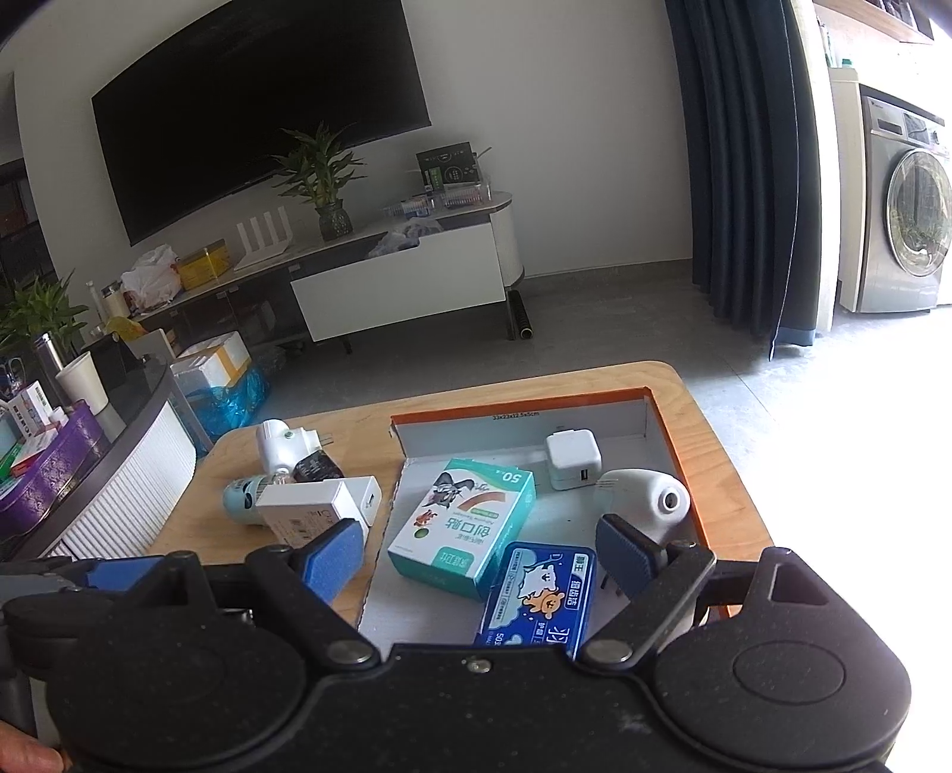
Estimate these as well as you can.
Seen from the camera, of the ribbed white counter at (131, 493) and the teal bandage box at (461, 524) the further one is the ribbed white counter.
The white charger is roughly 0.039 m across.
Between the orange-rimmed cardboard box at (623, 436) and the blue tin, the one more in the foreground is the blue tin.
